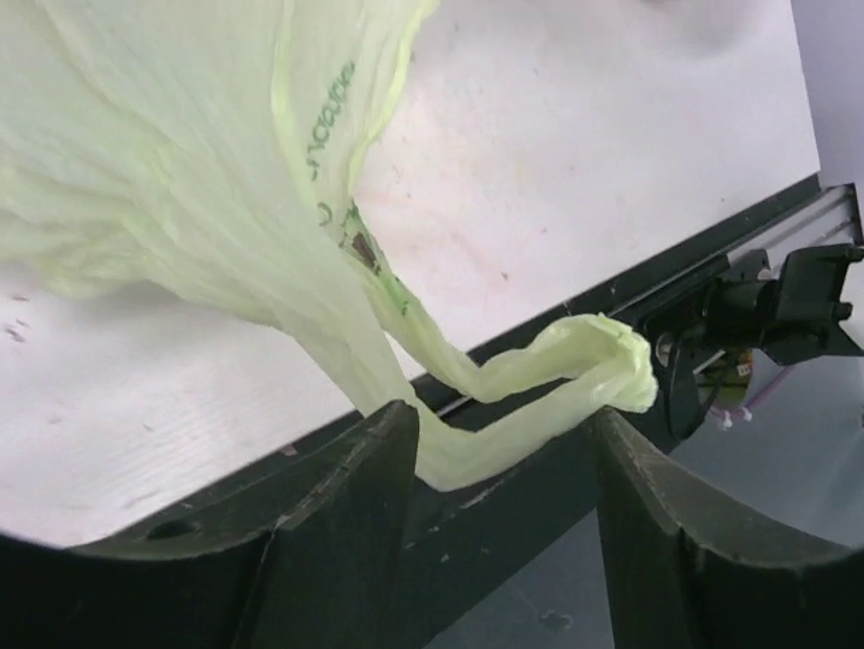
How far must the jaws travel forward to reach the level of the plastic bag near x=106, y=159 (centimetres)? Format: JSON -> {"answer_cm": 11.1}
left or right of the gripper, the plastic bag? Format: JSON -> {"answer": "left"}
